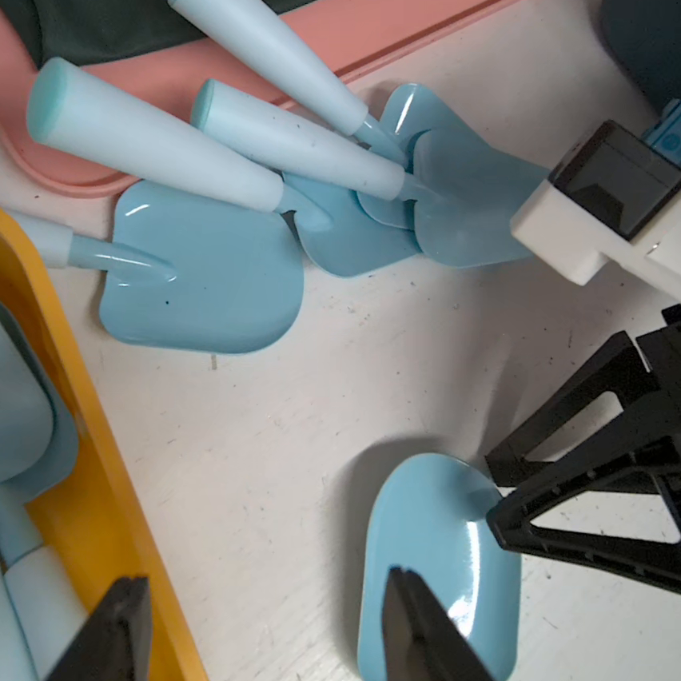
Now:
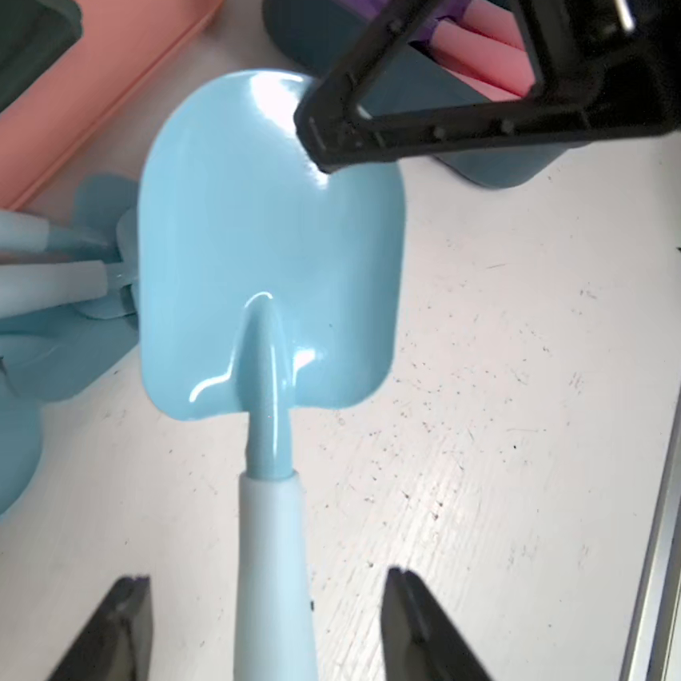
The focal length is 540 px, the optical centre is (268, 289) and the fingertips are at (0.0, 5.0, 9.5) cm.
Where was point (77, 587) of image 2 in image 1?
[288, 450]
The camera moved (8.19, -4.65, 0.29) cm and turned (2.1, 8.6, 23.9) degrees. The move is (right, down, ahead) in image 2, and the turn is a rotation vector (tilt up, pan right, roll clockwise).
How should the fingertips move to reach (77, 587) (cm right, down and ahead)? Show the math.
In image 1: (288, 450)
Lens distortion: small
Corrected for the turn = (288, 450) rotated by (-2.1, -8.6, -23.9) degrees = (277, 465)
Disparity in x = 277 - 77 = 200 px
Pixels from centre = 277 - 268 = 9 px
Depth = (focal length * move right - pixels from centre * move ahead) / disparity = (540 * 8.19 - 9 * 0.29) / 200 = (4422.6 - 2.61) / 200 = 4419.99 / 200 = 22.1 cm
Right of the camera: about -7.8 cm
Down from the camera: about 11.5 cm
Offset = (right, down, depth) - fingertips = (-7.8, 11.5, 22.1) - (0.0, 5.0, 9.5) = (-7.8, 6.5, 12.6) cm
Would closing now pinch that exact spot? no
